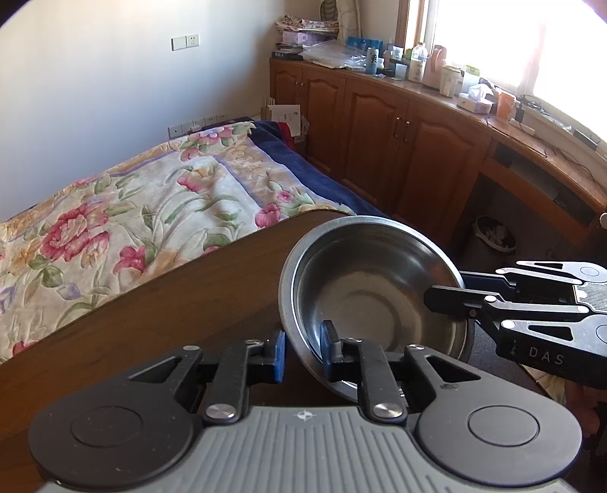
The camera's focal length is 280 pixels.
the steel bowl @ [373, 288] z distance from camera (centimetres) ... 20.5
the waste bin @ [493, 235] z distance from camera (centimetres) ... 118.5
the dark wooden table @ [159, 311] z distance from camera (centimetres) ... 19.9
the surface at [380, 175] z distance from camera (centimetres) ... 130.8
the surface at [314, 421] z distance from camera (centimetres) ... 5.8
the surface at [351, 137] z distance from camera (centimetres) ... 134.4
